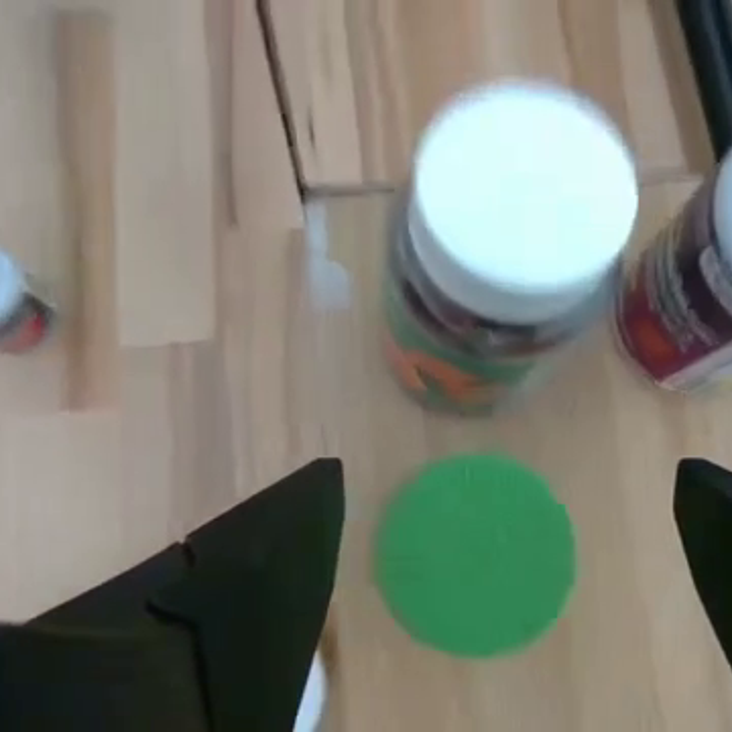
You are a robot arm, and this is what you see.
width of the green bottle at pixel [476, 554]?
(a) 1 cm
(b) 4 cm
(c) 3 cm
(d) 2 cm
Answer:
b
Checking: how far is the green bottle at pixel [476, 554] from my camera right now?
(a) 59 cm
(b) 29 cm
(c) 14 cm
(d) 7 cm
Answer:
c
